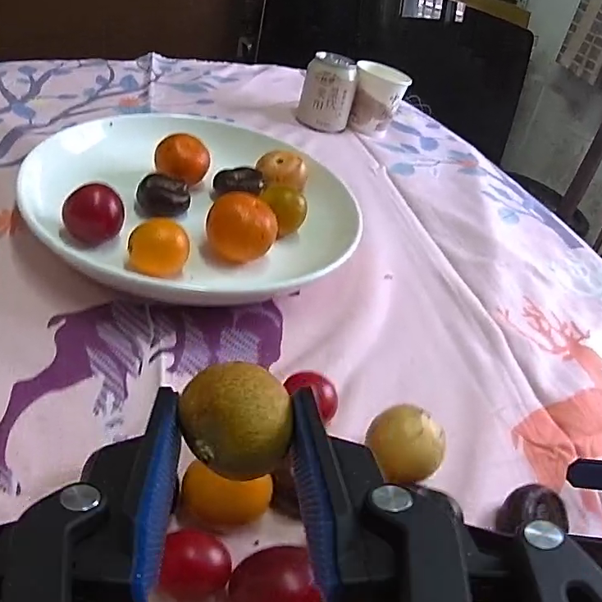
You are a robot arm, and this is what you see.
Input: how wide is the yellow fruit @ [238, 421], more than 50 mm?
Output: Nope
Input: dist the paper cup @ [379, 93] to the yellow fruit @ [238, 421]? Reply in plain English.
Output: The actual distance between the paper cup @ [379, 93] and the yellow fruit @ [238, 421] is close to 0.563 m.
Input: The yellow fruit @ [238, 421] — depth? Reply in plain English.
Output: The yellow fruit @ [238, 421] sits 0.107 m from the camera.
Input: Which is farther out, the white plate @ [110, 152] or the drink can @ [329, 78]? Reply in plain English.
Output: Measured from the camera, the farther of the white plate @ [110, 152] and the drink can @ [329, 78] is the drink can.
